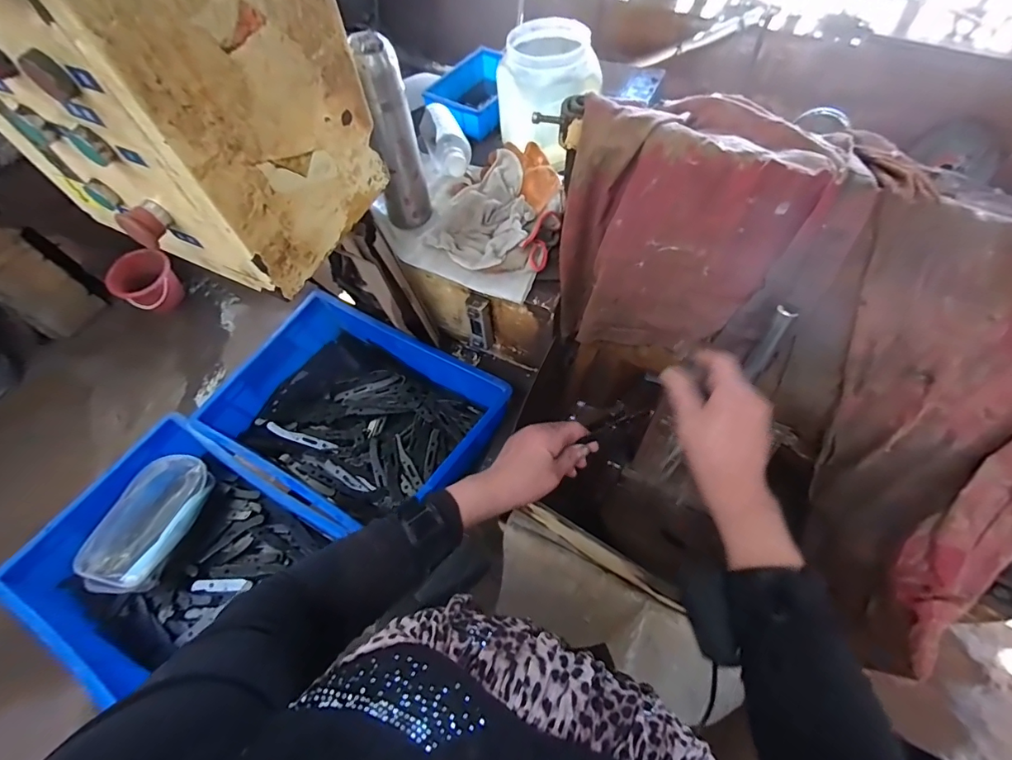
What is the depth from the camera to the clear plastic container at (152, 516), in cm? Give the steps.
Edge pixels: (195, 456), (97, 593)
True size parallel to the image plane ≈ 24.9 cm
Size in pixels = √((195 - 97)² + (593 - 456)²) = 168 px
Focal length ≈ 470 px
Distance = focal length · true size / size in pixels = 470 · 24.9 / 168 = 69.7 cm
